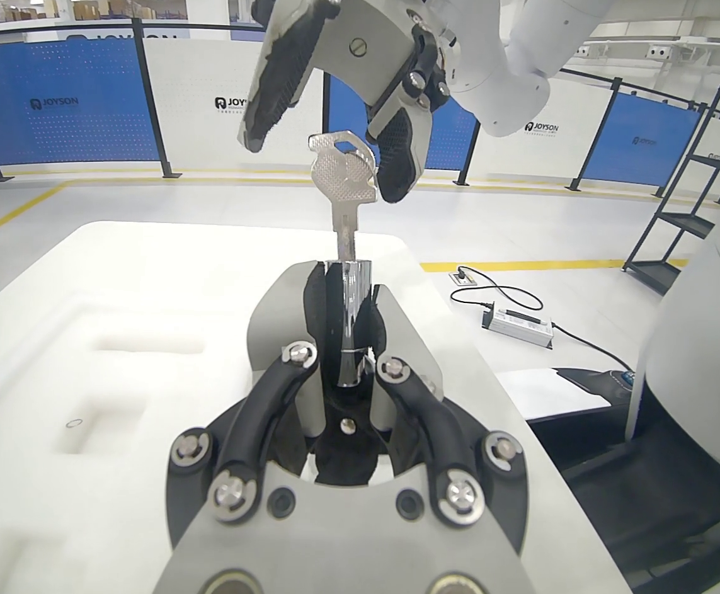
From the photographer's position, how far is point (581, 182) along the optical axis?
11.375 feet

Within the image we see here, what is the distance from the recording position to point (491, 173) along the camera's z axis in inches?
128.86

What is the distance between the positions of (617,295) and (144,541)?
7.221 feet

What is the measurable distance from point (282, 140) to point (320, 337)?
2.97m

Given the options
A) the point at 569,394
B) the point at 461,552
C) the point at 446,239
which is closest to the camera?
the point at 461,552

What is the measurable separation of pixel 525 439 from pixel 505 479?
266 mm

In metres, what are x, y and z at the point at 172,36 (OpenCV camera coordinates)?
(-1.434, -1.995, 2.080)

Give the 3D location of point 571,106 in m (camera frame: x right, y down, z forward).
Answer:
(2.115, -1.894, 2.911)

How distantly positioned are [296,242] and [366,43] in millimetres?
428

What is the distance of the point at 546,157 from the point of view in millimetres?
3222

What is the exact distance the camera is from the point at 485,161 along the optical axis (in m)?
3.18

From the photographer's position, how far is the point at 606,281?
5.864 ft

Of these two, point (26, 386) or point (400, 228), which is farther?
point (400, 228)

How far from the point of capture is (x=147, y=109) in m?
2.26

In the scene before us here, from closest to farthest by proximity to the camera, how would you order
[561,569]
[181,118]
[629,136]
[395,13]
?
[395,13], [561,569], [181,118], [629,136]

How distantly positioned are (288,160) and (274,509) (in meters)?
3.09

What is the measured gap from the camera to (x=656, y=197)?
11.553 ft

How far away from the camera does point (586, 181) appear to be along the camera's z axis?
3.45 metres

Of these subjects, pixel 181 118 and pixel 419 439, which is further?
pixel 181 118

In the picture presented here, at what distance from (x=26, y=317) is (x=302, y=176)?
114.10 inches

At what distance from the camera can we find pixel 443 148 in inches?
116.76

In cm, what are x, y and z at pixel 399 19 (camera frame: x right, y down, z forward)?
(1.8, -12.4, 12.7)

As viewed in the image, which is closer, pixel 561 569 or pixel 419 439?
pixel 419 439
